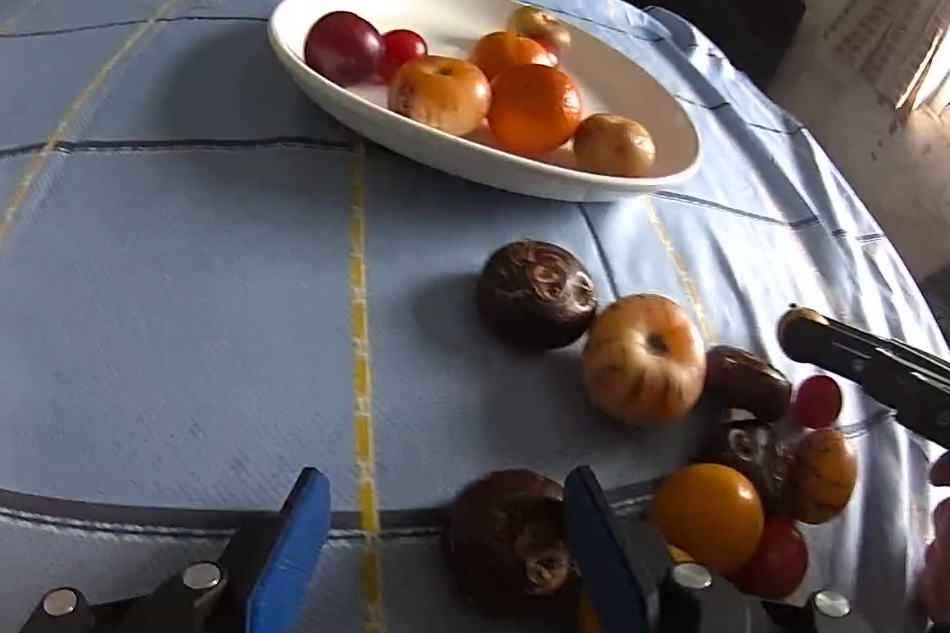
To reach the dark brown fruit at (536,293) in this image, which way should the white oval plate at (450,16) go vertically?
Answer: down
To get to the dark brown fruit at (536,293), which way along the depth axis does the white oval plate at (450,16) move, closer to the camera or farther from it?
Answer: closer
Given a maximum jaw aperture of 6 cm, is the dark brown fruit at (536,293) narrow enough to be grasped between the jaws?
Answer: yes
